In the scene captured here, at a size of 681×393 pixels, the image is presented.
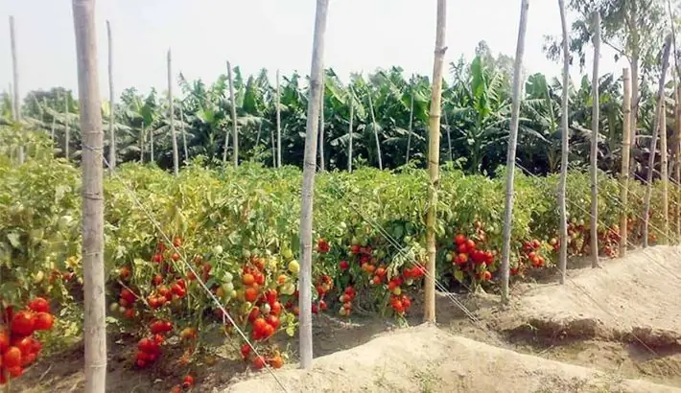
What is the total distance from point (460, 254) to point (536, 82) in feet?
44.7

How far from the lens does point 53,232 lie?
309cm

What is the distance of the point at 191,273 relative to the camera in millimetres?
4176

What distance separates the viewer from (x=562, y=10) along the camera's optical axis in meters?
7.22

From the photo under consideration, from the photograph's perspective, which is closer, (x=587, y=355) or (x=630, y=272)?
(x=587, y=355)

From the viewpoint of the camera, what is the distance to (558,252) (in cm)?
849

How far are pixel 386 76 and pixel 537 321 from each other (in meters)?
15.0

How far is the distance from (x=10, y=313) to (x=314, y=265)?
2.61 metres

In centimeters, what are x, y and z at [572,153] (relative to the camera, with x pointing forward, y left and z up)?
(1719, -637, 117)

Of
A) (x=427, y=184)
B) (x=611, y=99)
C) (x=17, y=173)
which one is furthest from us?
(x=611, y=99)

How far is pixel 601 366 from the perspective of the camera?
555 cm

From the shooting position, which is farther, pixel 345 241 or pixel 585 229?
pixel 585 229

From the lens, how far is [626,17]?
11.0m

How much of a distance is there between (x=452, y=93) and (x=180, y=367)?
15.8m

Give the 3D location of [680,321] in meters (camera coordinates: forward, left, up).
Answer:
(6.73, -3.66, -1.35)

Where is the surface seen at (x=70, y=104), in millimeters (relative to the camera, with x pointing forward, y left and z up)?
(21094, 9119, 3094)

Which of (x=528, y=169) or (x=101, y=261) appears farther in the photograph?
(x=528, y=169)

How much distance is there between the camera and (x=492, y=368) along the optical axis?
15.1 feet

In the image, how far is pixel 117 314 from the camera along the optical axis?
4578mm

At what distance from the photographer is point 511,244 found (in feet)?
23.2

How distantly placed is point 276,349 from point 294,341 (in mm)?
970

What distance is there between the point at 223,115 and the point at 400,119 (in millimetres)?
5458

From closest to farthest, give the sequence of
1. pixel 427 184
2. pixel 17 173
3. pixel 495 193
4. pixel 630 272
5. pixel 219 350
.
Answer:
pixel 17 173 < pixel 219 350 < pixel 427 184 < pixel 495 193 < pixel 630 272
